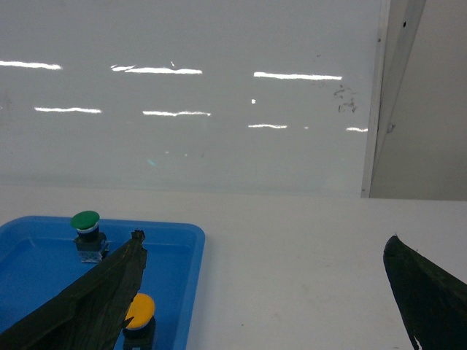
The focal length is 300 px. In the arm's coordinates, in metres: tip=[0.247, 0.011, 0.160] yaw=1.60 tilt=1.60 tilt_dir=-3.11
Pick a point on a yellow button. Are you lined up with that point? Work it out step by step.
Yellow button: at (141, 309)
Going straight down, the gripper lands: below the image
Offset right in the image ≈ -0.102 m
Offset up in the image ≈ 0.116 m
Image right, in the arm's axes = (cos(yaw), sin(yaw)) = (cos(1.60), sin(1.60)) = (-0.029, 1.000)
Image up, in the arm's axes = (-sin(yaw), cos(yaw)) = (-1.000, -0.029)
Move = offset right × image right + offset up × image up = -0.102 × (-0.029, 1.000) + 0.116 × (-1.000, -0.029) = (-0.113, -0.105) m
New position = tip + move = (0.247, 0.011) + (-0.113, -0.105) = (0.134, -0.094) m
Length of the move = √((-0.113)² + (-0.105)²) = 0.154 m
Lined up (within 0.02 m)? 0.154 ≥ 0.02, so no
